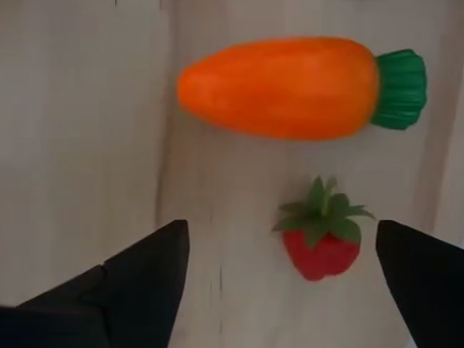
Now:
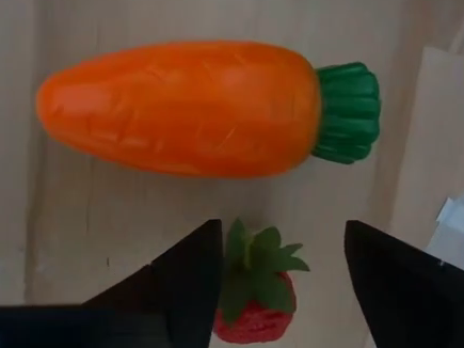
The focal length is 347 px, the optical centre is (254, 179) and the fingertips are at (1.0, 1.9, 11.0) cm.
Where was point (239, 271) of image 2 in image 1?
[317, 216]
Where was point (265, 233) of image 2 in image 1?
[338, 196]
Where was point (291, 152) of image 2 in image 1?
[355, 119]
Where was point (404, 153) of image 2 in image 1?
[452, 126]
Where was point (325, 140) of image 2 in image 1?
[382, 109]
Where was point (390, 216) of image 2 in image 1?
[441, 181]
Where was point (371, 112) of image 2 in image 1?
[418, 86]
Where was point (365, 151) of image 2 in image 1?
[414, 117]
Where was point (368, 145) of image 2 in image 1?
[417, 112]
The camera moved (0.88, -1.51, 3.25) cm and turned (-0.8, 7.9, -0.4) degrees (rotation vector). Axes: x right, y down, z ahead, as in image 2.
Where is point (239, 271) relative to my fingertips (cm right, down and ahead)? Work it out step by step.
Match in image 1: (317, 216)
Lens distortion: small
With the camera's turn undone = (317, 216) rotated by (0.8, -7.9, 0.4) degrees = (268, 211)
Parallax in y = 211 - 271 = -60 px
Pixels from centre = 211 - 179 = 32 px
Depth = (focal length · move down - pixels from centre · move ahead) / parallax = (347 · (-1.51) - 32 · 3.25) / (-60) = (-523.97 - 104) / (-60) = -627.97 / (-60) = 10.5 cm
Right of the camera = (x - centre x) · depth / focal length = (239 - 254) · 10.5 / 347 = -0.5 cm
Down from the camera = (y - centre y) · depth / focal length = (271 - 179) · 10.5 / 347 = 2.8 cm
Offset = (right, down, depth) - fingertips = (-0.5, 2.8, 10.5) - (1.0, 1.9, 11.0) = (-1.5, 0.9, -0.5) cm
Between the fingers? yes
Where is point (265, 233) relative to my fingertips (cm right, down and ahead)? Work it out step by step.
Match in image 1: (338, 196)
Lens distortion: small
With the camera's turn undone = (338, 196) rotated by (0.8, -7.9, 0.4) degrees = (289, 191)
Parallax in y = 191 - 233 = -42 px
Pixels from centre = 191 - 179 = 12 px
Depth = (focal length · move down - pixels from centre · move ahead) / parallax = (347 · (-1.51) - 12 · 3.25) / (-42) = (-523.97 - 39) / (-42) = -562.97 / (-42) = 13.4 cm
Right of the camera = (x - centre x) · depth / focal length = (265 - 254) · 13.4 / 347 = 0.4 cm
Down from the camera = (y - centre y) · depth / focal length = (233 - 179) · 13.4 / 347 = 2.1 cm
Offset = (right, down, depth) - fingertips = (0.4, 2.1, 13.4) - (1.0, 1.9, 11.0) = (-0.6, 0.2, 2.4) cm
Between the fingers? no
